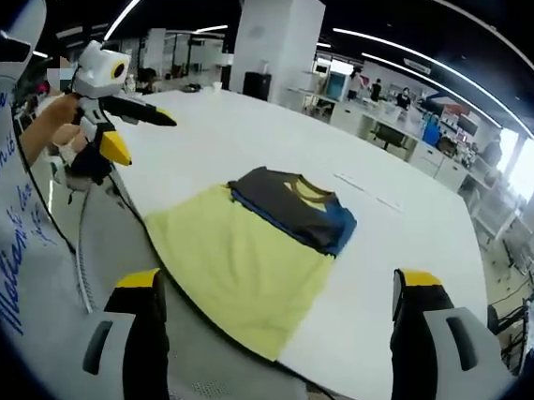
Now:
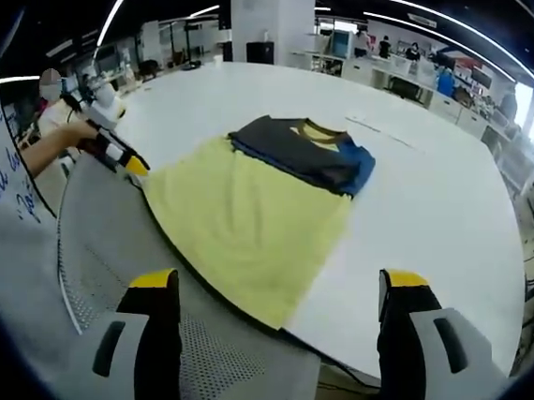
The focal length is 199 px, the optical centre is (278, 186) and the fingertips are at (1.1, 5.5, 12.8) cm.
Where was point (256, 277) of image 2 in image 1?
[252, 319]
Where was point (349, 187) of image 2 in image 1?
[333, 248]
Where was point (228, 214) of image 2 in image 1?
[228, 263]
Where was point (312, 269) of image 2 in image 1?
[299, 316]
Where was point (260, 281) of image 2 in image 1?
[256, 322]
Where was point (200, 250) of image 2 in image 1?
[202, 292]
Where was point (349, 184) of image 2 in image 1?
[333, 244]
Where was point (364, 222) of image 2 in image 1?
[343, 278]
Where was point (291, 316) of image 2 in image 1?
[283, 351]
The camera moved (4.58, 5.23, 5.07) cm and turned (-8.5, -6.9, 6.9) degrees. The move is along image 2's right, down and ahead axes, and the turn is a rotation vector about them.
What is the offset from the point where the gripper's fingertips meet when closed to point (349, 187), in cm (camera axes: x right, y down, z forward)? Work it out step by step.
Same point in image 1: (333, 248)
Lens distortion: too large to triangulate
Depth by eye ≈ 33.9 cm
Right of the camera ≈ 12.8 cm
Down from the camera ≈ 0.2 cm
From the fingertips = (right, down, depth) - fingertips = (12.8, 0.2, 33.9) - (1.1, 5.5, 12.8) = (11.7, -5.3, 21.1) cm
Between the fingers? no
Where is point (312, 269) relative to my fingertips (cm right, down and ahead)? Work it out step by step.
Same point in image 1: (299, 316)
Lens distortion: too large to triangulate
Depth by eye ≈ 24.3 cm
Right of the camera ≈ 4.5 cm
Down from the camera ≈ 10.9 cm
From the fingertips = (right, down, depth) - fingertips = (4.5, 10.9, 24.3) - (1.1, 5.5, 12.8) = (3.4, 5.4, 11.5) cm
Between the fingers? no
